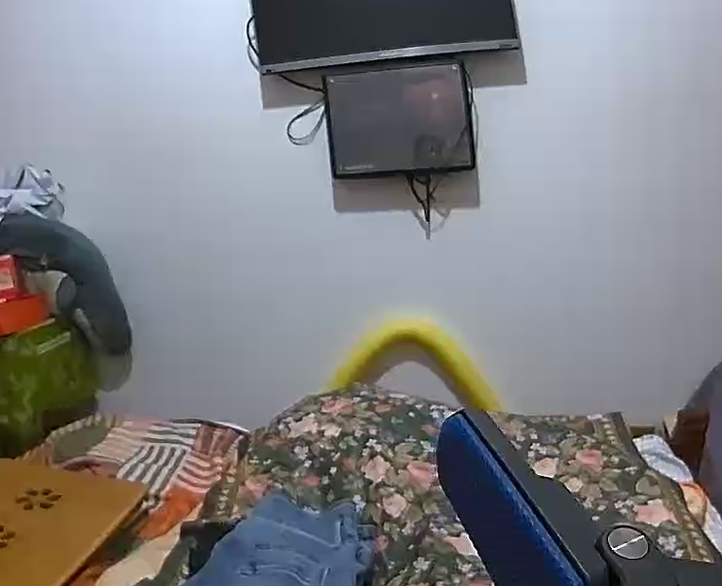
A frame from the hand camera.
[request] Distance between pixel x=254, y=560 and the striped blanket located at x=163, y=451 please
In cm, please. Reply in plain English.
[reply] Straight-line distance, pixel x=254, y=560 to the striped blanket located at x=163, y=451: 59.7 cm.
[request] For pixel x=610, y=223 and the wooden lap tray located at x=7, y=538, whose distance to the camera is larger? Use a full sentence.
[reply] Between pixel x=610, y=223 and the wooden lap tray located at x=7, y=538, the greater distance from the camera belongs to pixel x=610, y=223.
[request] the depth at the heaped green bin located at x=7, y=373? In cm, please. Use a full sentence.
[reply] From where the picture was taken, the heaped green bin located at x=7, y=373 is about 145.0 cm away.
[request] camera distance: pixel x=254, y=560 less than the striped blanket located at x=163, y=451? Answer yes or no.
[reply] yes
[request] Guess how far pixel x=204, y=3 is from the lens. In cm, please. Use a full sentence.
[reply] Relative to the camera, pixel x=204, y=3 sits at a depth of 163.7 cm.
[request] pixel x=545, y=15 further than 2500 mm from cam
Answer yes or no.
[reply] no
